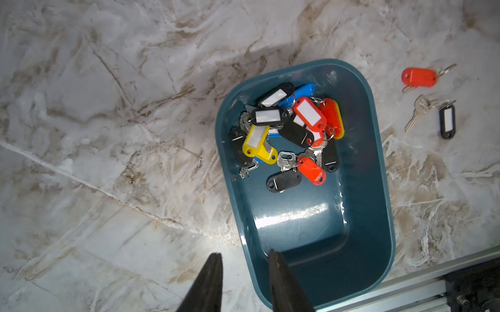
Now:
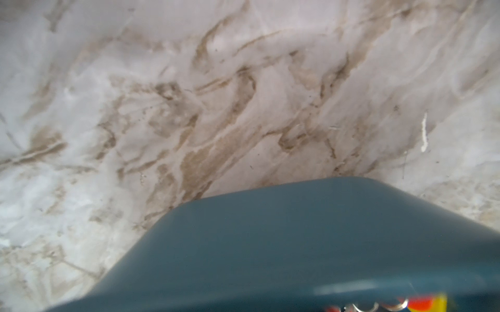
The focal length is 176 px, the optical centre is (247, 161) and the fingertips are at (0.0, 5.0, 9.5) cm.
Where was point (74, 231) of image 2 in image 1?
[191, 130]
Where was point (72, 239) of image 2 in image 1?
[190, 134]
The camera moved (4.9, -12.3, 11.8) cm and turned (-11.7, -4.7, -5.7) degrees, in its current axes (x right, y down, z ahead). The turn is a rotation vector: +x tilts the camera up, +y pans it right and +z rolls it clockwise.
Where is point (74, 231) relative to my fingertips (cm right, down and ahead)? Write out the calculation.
Match in image 1: (191, 130)
Lens distortion: small
Without the rotation = (191, 130) rotated by (11.7, 4.7, 5.7) degrees = (209, 87)
Shift in y = 87 - 231 = -144 px
Pixels from centre = 87 - 161 = -74 px
Depth = (focal length * move down - pixels from centre * move ahead) / shift = (176 * (-12.3) - (-74) * 11.8) / (-144) = (-2164.8 - (-873.2)) / (-144) = -1291.6 / (-144) = 9.0 cm
Right of the camera: about -8.9 cm
Down from the camera: about 3.3 cm
Offset = (right, down, depth) - fingertips = (-8.9, 3.3, 9.0) - (0.0, 5.0, 9.5) = (-8.9, -1.7, -0.5) cm
Is that point where the fingertips would close? no
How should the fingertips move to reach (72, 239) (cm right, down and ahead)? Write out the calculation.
Match in image 1: (190, 134)
Lens distortion: small
Without the rotation = (190, 134) rotated by (11.7, 4.7, 5.7) degrees = (208, 91)
Shift in y = 91 - 239 = -148 px
Pixels from centre = 91 - 161 = -70 px
Depth = (focal length * move down - pixels from centre * move ahead) / shift = (176 * (-12.3) - (-70) * 11.8) / (-148) = (-2164.8 - (-826)) / (-148) = -1338.8 / (-148) = 9.0 cm
Right of the camera: about -9.0 cm
Down from the camera: about 3.7 cm
Offset = (right, down, depth) - fingertips = (-9.0, 3.7, 9.0) - (0.0, 5.0, 9.5) = (-9.0, -1.3, -0.5) cm
Is that point where the fingertips would close? no
